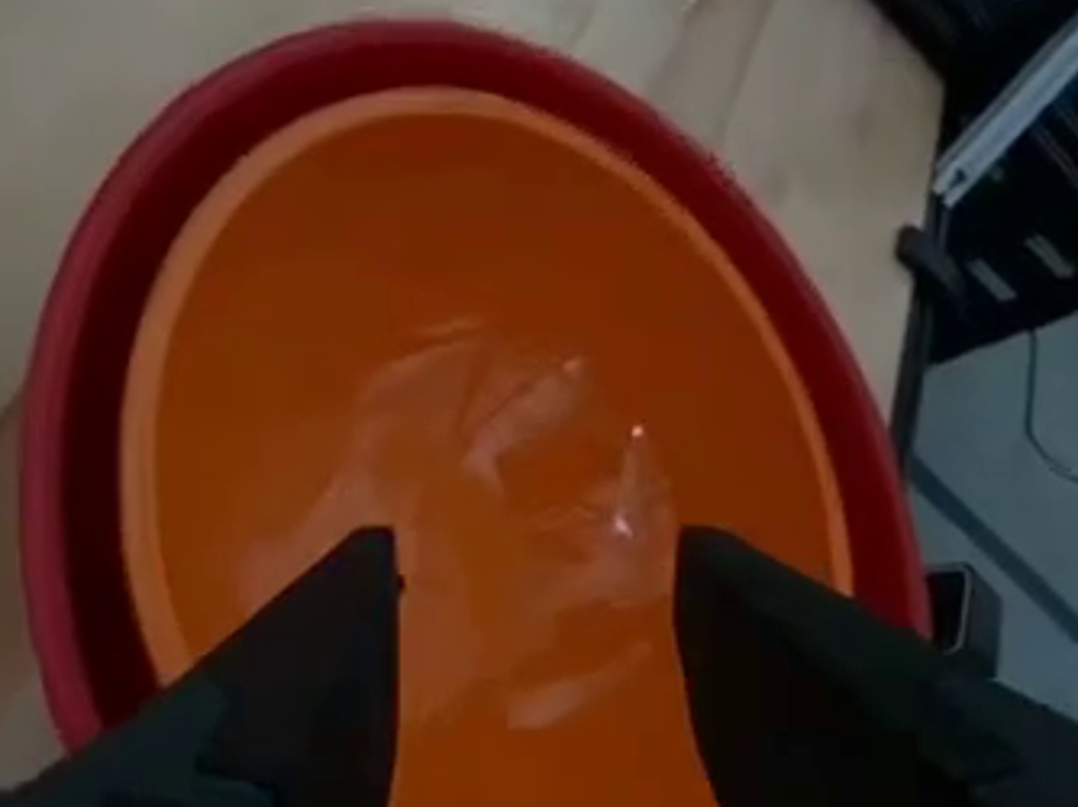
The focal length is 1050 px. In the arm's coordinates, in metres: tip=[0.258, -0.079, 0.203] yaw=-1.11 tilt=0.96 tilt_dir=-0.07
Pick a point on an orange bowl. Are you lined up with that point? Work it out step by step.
Orange bowl: pixel (485, 414)
Going straight down, the gripper lands at: (11, 750)
Offset right in the image ≈ 0.108 m
Offset up in the image ≈ 0.101 m
Image right, in the arm's axes = (cos(yaw), sin(yaw)) = (cos(-1.11), sin(-1.11)) = (0.445, -0.896)
Image up, in the arm's axes = (-sin(yaw), cos(yaw)) = (0.896, 0.445)
Move = offset right × image right + offset up × image up = 0.108 × (0.445, -0.896) + 0.101 × (0.896, 0.445) = (0.139, -0.052) m
New position = tip + move = (0.258, -0.079) + (0.139, -0.052) = (0.397, -0.131) m
Distance to move = √(0.139² + (-0.052)²) = 0.148 m
Lined up (within 0.02 m)? 0.148 ≥ 0.02, so no
